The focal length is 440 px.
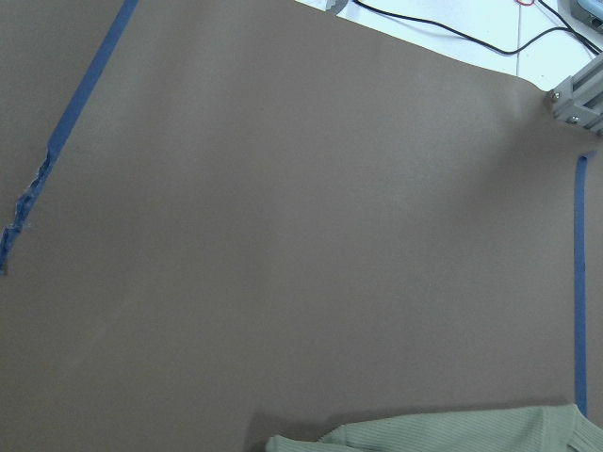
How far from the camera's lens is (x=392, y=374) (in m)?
0.287

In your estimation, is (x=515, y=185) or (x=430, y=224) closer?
(x=430, y=224)

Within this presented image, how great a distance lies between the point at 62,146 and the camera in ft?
0.951

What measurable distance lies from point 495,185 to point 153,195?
0.266m

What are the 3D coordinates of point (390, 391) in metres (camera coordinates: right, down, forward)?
(0.057, 0.105, 0.283)

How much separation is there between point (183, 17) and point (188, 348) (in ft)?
0.835

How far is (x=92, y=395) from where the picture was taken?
246 mm

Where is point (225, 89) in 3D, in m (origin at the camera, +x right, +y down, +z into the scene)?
(-0.058, -0.105, 0.332)

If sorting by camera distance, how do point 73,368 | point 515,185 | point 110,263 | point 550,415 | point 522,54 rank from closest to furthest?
point 73,368 → point 110,263 → point 550,415 → point 515,185 → point 522,54

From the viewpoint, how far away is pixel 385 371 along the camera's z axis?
11.29 inches

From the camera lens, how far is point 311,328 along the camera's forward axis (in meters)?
0.286

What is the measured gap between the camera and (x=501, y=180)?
0.361 m

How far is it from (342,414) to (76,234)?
0.655ft

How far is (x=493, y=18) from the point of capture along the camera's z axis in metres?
0.588

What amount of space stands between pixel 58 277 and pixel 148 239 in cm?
5.5

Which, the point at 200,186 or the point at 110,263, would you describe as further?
the point at 200,186

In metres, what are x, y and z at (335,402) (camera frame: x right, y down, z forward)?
(0.021, 0.108, 0.273)

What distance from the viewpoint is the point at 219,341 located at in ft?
0.887

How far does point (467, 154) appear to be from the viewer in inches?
14.27

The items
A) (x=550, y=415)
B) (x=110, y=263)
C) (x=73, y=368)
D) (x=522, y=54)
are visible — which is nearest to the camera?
(x=73, y=368)

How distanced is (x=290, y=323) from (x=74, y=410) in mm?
131

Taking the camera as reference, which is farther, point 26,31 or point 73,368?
point 26,31

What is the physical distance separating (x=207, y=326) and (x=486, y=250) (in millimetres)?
214
